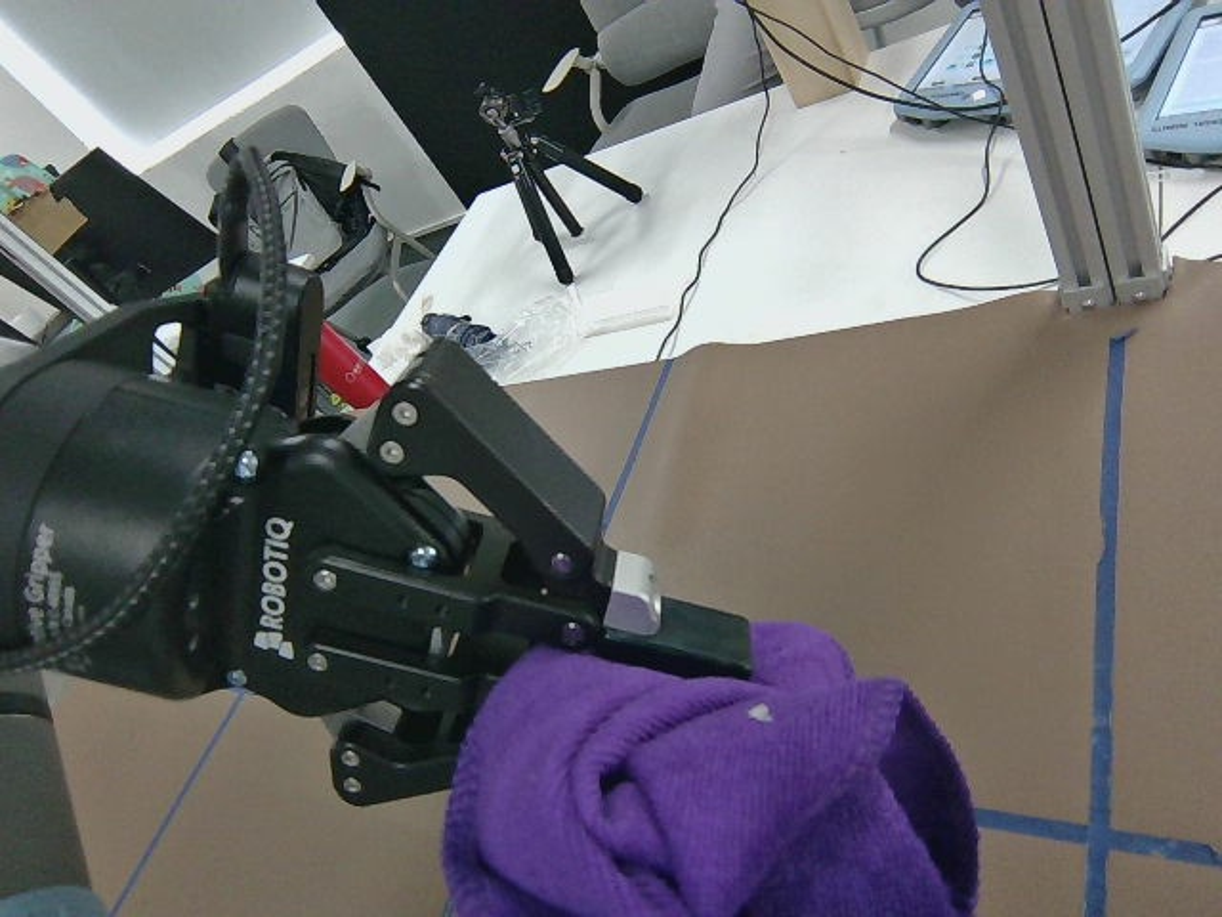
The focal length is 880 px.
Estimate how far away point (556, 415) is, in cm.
94.0
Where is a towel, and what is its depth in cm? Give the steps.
Location: (631, 801)
Edge pixels: (457, 770), (959, 770)
Size in the image = 959 − 457 = 502 px
Real size ≈ 11.7 cm
Distance = focal length × real size / size in the image = 880 × 11.7 / 502 = 20.5 cm
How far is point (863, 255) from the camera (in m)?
1.002
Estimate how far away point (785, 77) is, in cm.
125.7
